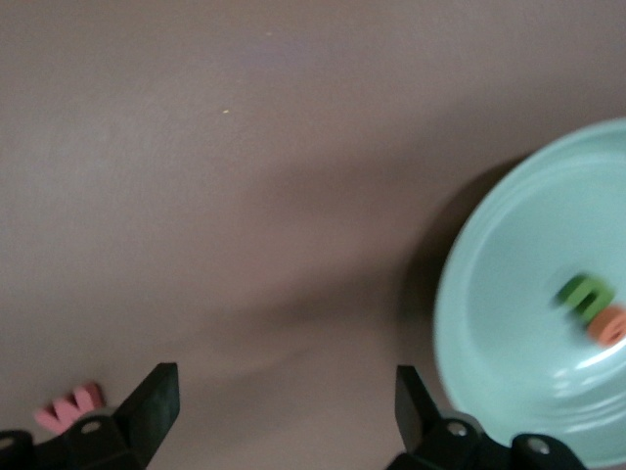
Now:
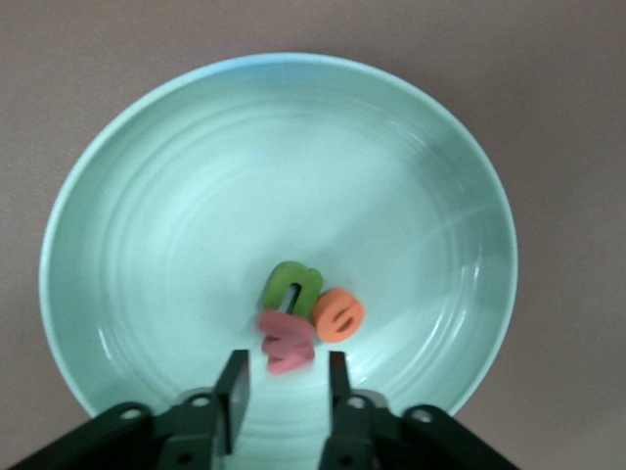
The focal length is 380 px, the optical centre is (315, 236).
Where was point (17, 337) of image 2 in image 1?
[365, 267]
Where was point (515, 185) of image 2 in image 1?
out of view
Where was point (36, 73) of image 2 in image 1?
[489, 85]
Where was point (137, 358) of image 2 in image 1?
[458, 313]
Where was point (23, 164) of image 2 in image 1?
[445, 141]
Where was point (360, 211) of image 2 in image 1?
out of view
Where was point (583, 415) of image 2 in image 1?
out of view
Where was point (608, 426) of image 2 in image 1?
out of view
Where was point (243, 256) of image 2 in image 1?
[560, 260]
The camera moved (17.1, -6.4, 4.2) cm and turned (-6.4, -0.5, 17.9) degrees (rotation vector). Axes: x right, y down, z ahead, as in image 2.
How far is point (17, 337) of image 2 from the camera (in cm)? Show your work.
Same point in image 1: (365, 267)
Lens distortion: small
Without the rotation = (365, 267) rotated by (6.4, 0.5, -17.9) degrees = (369, 208)
Shift in x = 369 - 17 = 352 px
Pixels from centre = 369 - 315 = 54 px
Depth = (focal length * move right - pixels from centre * move ahead) / shift = (380 * 17.1 - 54 * 4.2) / 352 = (6498 - 226.8) / 352 = 6271.2 / 352 = 17.8 cm
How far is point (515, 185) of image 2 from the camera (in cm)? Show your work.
Same point in image 1: out of view, so can't triangulate
Depth ~ 18.3 cm
